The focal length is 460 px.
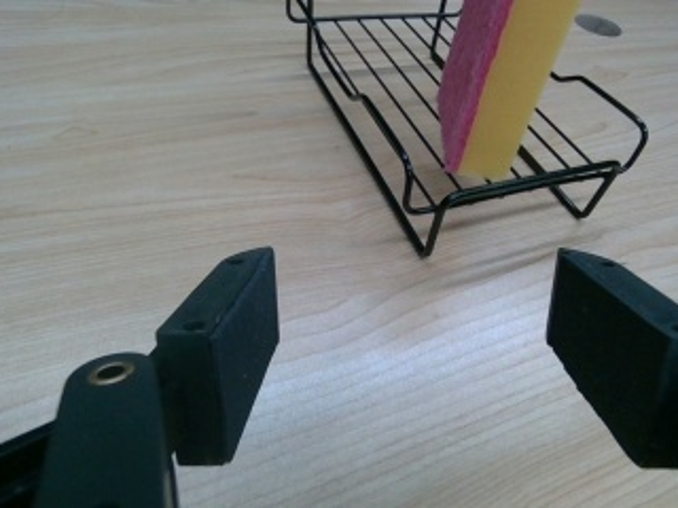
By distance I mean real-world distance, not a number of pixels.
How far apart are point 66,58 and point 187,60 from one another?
0.251ft

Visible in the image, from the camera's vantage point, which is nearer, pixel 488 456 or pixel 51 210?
pixel 488 456

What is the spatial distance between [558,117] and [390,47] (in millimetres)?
145

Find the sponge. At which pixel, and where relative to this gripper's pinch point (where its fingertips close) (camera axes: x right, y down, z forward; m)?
(501, 85), offset (0.049, -0.077, 0.071)

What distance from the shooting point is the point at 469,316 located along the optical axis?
0.214m

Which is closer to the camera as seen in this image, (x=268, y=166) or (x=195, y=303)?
(x=195, y=303)

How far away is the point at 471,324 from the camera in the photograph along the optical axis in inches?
8.33

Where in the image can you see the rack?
(530,183)

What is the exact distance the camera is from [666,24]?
18.78 inches

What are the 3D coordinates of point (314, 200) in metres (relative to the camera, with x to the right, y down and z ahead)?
(-0.013, -0.030, 0.255)

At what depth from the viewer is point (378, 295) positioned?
218 mm

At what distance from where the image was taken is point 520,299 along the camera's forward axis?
223 mm

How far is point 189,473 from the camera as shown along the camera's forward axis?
0.539 ft

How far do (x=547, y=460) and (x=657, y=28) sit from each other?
50.7 centimetres

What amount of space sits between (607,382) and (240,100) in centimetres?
28.4

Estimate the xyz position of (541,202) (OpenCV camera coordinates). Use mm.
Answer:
(123, -31, 270)

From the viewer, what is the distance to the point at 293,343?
19.9 centimetres

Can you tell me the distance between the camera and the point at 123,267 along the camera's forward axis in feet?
0.709

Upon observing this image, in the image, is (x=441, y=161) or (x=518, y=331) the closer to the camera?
(x=518, y=331)
